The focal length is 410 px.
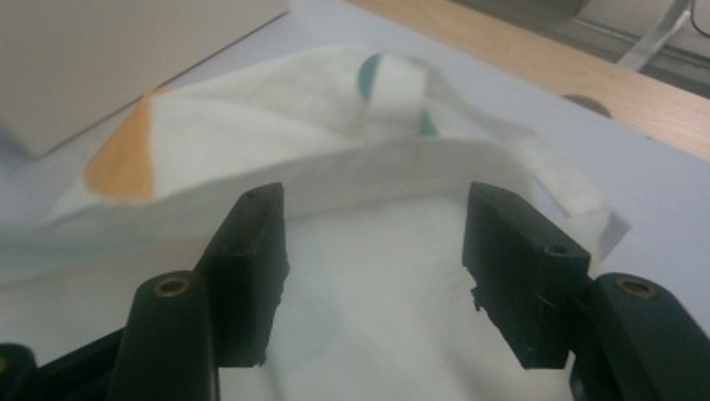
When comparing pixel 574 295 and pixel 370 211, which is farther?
pixel 370 211

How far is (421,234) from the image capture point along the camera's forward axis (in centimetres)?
25.2

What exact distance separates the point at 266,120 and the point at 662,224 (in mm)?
279

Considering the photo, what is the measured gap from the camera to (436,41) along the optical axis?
0.39 metres

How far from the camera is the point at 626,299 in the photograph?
2.54 inches

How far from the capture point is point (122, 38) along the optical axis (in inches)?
12.09

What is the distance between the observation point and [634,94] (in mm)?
365

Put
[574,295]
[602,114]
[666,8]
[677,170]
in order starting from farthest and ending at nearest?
[666,8], [602,114], [677,170], [574,295]

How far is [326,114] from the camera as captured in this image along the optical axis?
30.9 cm

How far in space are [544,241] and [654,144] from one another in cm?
30.1

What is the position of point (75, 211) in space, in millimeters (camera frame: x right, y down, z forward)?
(-194, 8, 274)

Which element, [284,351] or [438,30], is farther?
[438,30]

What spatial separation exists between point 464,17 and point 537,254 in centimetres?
43.1

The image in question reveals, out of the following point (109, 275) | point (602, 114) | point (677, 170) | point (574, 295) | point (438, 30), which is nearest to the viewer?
point (574, 295)

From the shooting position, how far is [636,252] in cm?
25.6

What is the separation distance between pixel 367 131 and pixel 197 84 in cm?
15.4

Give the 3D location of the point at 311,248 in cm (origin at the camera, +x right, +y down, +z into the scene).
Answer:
(-2.7, 2.9, 24.7)

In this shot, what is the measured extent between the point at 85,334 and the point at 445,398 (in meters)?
0.21

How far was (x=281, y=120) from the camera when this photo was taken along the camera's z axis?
1.012ft

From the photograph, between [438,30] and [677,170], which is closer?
[677,170]

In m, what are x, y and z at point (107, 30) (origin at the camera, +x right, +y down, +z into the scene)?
(-0.187, -0.129, 0.295)

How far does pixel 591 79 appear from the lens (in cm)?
37.7

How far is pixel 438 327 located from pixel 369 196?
0.09 metres
